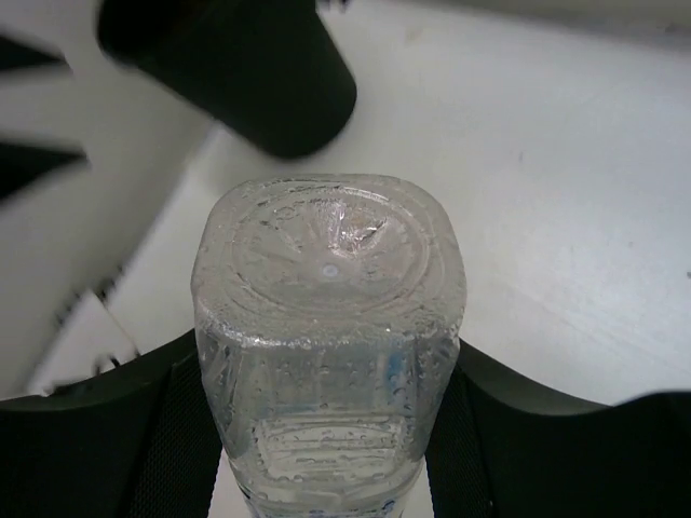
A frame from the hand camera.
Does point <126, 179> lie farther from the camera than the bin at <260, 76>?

Yes

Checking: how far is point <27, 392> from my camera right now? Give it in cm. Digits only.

79.7

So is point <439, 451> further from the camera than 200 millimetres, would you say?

No

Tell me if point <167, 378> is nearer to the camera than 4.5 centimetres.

No

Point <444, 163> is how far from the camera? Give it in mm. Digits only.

540

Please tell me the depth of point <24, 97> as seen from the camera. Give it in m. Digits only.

0.607

